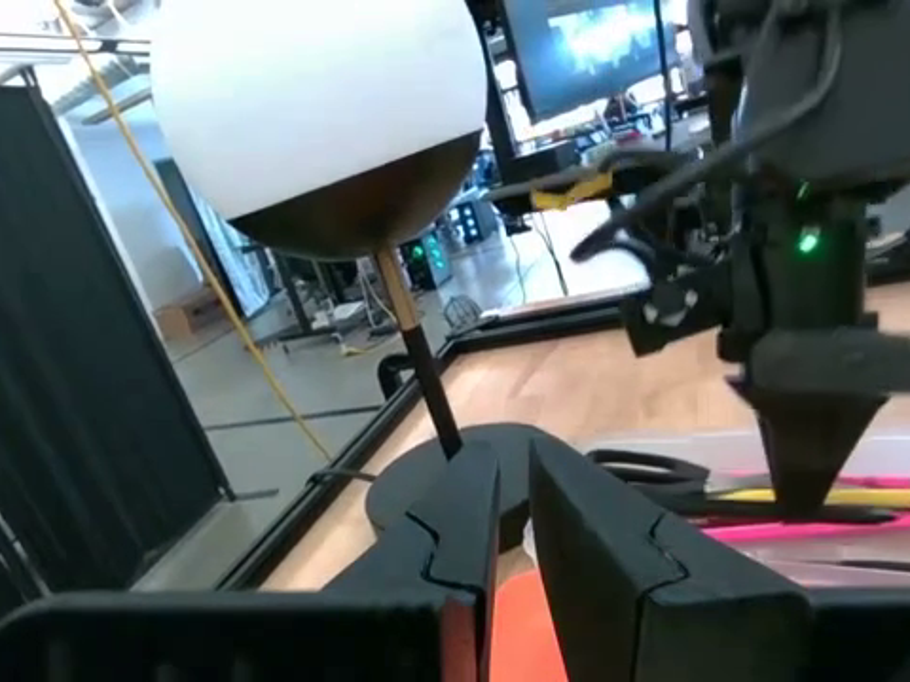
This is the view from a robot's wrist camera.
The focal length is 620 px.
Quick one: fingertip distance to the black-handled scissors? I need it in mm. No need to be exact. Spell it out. three hundred eleven millimetres
